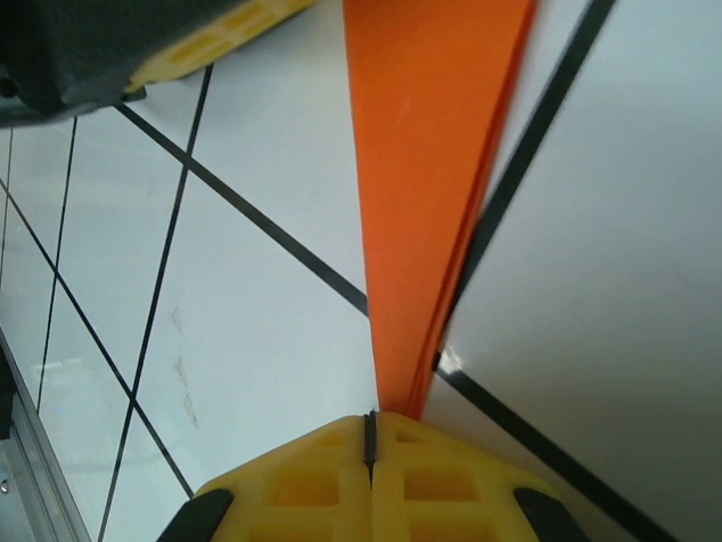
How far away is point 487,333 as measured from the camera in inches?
3.15

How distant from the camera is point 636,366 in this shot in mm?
65

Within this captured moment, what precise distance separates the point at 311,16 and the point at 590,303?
3.42 inches

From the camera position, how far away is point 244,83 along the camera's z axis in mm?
122

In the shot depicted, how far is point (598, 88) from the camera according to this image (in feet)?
0.219

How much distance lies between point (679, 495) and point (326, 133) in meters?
0.092

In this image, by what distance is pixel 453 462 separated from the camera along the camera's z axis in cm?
7.0

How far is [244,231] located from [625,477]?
0.335 ft

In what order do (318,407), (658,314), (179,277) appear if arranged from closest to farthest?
(658,314) < (318,407) < (179,277)

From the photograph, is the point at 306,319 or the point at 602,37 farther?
the point at 306,319

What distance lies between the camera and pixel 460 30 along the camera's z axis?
0.256 feet

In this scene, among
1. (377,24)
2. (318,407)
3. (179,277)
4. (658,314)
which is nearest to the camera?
(658,314)

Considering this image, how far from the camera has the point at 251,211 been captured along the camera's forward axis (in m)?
0.123

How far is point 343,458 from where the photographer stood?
72 millimetres

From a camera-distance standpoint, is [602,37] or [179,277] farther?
[179,277]

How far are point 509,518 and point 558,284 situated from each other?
0.036 meters

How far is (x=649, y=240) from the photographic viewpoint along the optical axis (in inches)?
2.50

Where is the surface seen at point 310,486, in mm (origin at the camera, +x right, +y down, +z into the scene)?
(-8, 35, 72)

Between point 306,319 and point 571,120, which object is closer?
point 571,120

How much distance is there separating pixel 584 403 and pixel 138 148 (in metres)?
0.164

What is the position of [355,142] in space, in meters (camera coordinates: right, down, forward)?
(-0.001, -0.027, 0.096)

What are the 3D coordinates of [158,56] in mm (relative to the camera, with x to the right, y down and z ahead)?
(-30, -31, 66)
